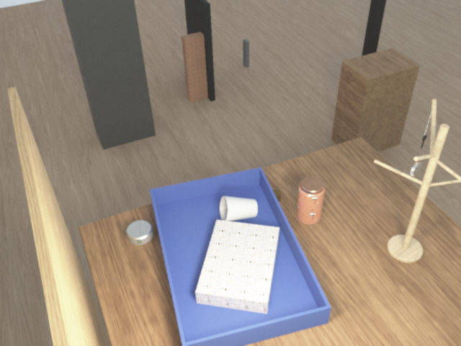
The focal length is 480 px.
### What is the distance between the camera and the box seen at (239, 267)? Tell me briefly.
Roughly 1.39 meters.

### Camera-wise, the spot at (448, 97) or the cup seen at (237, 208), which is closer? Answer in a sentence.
The nearer one is the cup seen at (237, 208).

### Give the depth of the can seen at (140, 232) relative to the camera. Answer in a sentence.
The depth is 1.54 meters.

